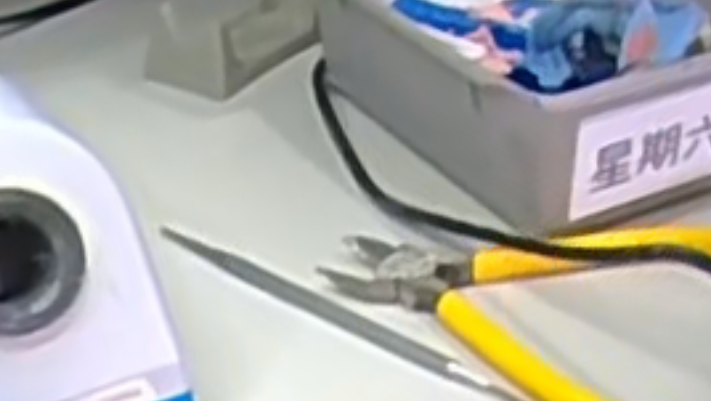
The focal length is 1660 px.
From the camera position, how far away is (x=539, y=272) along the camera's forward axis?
54.1cm

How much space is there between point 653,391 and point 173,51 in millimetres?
279

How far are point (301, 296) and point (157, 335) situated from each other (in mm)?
82

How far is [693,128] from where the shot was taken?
0.588m

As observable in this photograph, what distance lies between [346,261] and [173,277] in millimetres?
58

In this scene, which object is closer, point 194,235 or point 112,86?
point 194,235

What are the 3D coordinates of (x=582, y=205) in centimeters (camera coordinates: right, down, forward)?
(7.9, 0.2, 57.6)

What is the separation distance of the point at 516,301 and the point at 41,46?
0.950 feet

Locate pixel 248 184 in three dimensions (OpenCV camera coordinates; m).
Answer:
(-0.040, -0.006, 0.622)

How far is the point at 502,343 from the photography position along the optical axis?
51.5 centimetres

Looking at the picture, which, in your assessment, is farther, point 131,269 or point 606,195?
point 606,195

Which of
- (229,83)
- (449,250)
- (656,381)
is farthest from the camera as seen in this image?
(229,83)

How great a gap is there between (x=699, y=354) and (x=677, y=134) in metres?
0.103

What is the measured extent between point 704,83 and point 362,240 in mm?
133

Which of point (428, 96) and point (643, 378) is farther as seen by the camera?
point (428, 96)

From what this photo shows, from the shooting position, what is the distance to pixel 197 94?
69.8 centimetres

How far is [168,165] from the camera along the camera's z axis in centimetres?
64.2

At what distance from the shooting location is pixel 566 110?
0.547 metres

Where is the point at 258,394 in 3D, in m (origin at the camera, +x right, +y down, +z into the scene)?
(-0.029, 0.059, 0.504)

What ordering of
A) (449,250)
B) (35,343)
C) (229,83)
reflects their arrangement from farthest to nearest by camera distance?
1. (229,83)
2. (449,250)
3. (35,343)

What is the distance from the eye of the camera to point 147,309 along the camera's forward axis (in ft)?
1.560

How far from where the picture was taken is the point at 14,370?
1.497ft

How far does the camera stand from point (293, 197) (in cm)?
60.8
